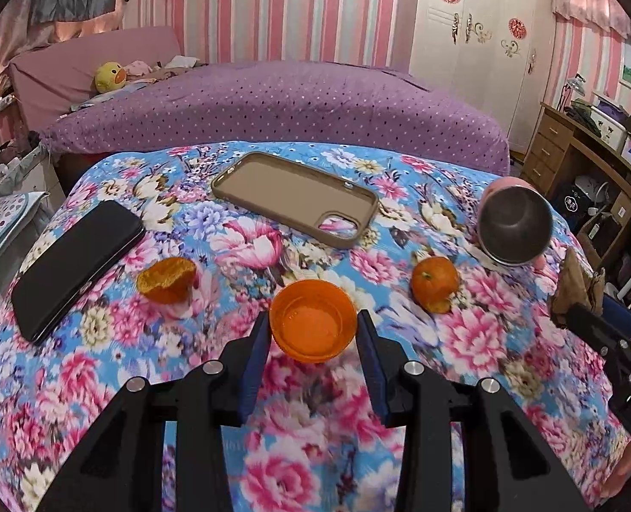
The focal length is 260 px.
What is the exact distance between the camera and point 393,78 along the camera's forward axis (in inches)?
48.80

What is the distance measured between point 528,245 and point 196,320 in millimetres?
288

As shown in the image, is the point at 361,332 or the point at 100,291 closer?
the point at 361,332

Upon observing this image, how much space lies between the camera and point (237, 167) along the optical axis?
10.04 inches

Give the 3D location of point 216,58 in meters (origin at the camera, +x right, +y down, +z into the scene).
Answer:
(-0.998, -2.007, 1.982)

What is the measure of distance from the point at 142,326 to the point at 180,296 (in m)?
0.03

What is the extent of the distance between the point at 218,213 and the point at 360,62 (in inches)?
106.26

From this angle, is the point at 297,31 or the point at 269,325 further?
the point at 297,31

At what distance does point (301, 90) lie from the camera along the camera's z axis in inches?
28.77

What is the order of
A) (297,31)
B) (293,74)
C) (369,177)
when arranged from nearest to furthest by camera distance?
1. (369,177)
2. (293,74)
3. (297,31)

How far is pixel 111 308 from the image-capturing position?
141mm

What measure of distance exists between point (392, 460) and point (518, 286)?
179 mm

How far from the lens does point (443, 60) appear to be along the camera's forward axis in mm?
1523

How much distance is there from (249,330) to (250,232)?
0.08 m

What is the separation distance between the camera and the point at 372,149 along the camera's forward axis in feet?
0.97

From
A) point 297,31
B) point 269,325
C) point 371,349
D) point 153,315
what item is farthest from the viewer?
point 297,31

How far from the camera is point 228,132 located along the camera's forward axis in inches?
29.78

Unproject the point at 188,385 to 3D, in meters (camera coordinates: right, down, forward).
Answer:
(-0.036, 0.037, 0.063)

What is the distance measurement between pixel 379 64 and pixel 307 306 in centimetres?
283.5

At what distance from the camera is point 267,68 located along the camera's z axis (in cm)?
111.2

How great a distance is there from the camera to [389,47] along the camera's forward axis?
1.93 m

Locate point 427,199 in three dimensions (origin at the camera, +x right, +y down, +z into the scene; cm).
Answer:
(11.4, -5.7, 24.8)

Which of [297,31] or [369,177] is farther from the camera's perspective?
[297,31]
